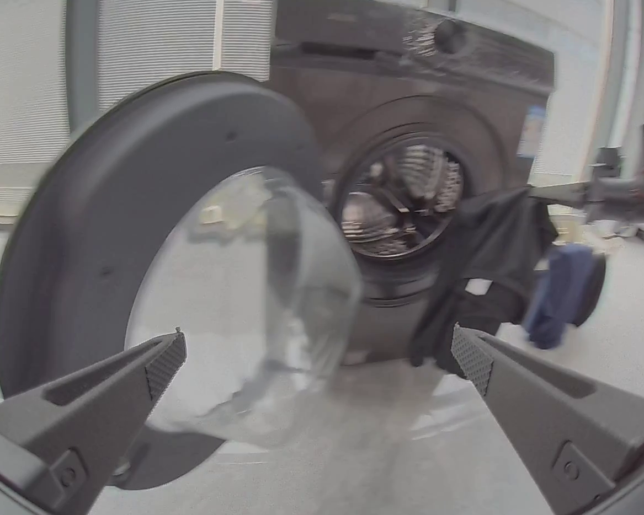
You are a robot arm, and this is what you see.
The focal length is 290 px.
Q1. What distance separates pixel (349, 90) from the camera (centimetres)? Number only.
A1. 39.6

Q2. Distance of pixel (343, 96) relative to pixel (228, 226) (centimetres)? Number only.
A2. 30.7

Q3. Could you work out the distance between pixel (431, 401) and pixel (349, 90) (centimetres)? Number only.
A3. 75.8

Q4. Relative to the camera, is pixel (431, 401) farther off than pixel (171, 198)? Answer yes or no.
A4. Yes.

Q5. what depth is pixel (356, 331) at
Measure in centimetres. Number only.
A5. 70.5

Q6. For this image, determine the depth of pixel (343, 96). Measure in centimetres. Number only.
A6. 40.2

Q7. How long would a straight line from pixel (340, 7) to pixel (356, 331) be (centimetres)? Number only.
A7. 66.9

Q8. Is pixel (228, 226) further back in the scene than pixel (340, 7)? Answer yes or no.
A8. No.

